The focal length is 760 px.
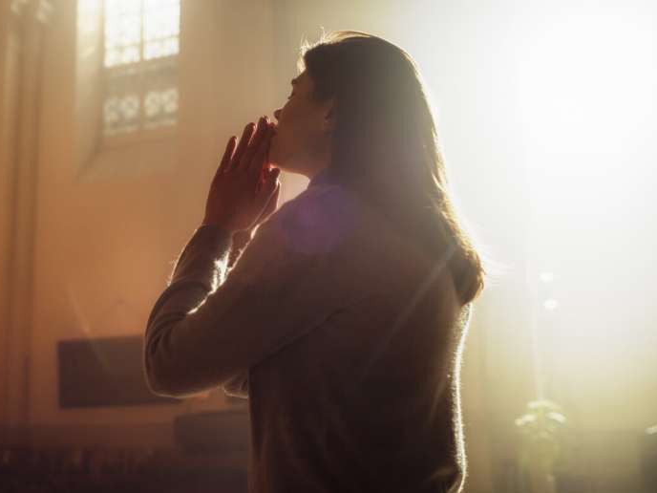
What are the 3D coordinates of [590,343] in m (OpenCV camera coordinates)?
(2.61, 0.97, 7.49)

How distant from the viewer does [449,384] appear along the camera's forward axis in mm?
1100

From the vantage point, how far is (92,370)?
340 inches

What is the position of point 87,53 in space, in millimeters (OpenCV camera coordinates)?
(-3176, -2535, 10019)

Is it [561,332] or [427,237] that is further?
[561,332]

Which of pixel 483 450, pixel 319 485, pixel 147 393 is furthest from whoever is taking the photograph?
pixel 147 393

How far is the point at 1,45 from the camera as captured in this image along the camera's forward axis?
9.87 meters

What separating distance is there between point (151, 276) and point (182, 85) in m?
2.30

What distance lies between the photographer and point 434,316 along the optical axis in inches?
40.8

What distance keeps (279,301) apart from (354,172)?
23cm

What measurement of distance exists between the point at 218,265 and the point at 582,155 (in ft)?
23.8

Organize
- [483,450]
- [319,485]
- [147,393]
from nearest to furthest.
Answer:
[319,485]
[483,450]
[147,393]

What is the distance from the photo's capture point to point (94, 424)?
8.63 m

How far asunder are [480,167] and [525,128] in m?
0.62

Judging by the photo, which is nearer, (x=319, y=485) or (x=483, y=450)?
(x=319, y=485)

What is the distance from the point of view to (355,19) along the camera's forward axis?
872cm

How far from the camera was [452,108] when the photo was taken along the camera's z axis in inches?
325

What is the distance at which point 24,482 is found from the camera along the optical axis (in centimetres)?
711

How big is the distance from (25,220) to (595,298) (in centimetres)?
685

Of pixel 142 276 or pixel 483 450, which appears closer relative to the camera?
pixel 483 450

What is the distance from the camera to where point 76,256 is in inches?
366

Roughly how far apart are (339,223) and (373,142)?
0.58ft

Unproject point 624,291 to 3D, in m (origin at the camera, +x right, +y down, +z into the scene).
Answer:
(2.96, 0.45, 7.51)
